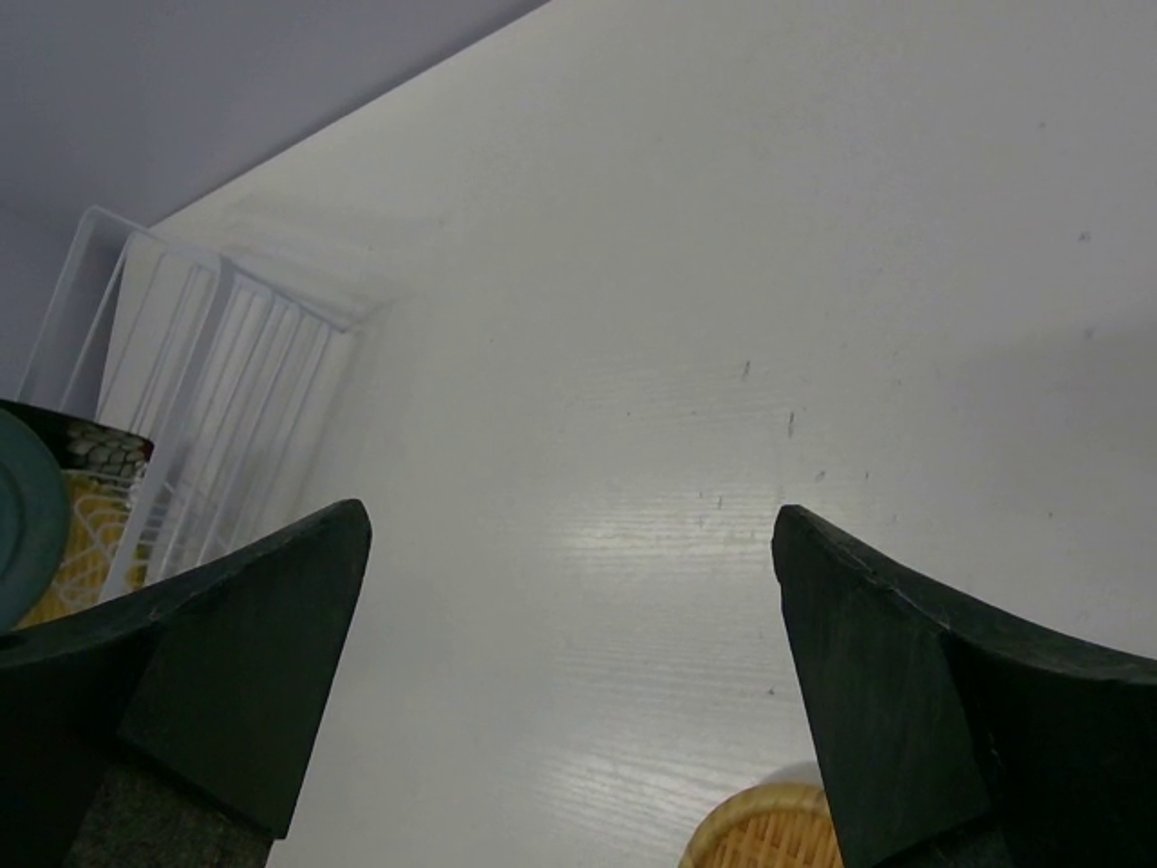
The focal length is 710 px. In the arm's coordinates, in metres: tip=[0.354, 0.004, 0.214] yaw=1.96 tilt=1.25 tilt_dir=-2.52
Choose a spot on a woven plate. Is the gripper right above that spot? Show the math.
Woven plate: at (778, 823)
Going straight down, the gripper lands at: (850, 585)
Error right in the picture ≈ -0.033 m
Error up in the picture ≈ -0.093 m
Picture right, in the arm's axes = (cos(yaw), sin(yaw)) = (cos(1.96), sin(1.96)) = (-0.379, 0.925)
Picture up, in the arm's axes = (-sin(yaw), cos(yaw)) = (-0.925, -0.379)
Move = error right × picture right + error up × picture up = -0.033 × (-0.379, 0.925) + (-0.093) × (-0.925, -0.379) = (0.099, 0.005) m
Goal = tip + move = (0.354, 0.004) + (0.099, 0.005) = (0.453, 0.009) m
Length of the move = √(0.099² + 0.005²) = 0.099 m
Lined up (within 0.02 m)? 0.099 ≥ 0.02, so no
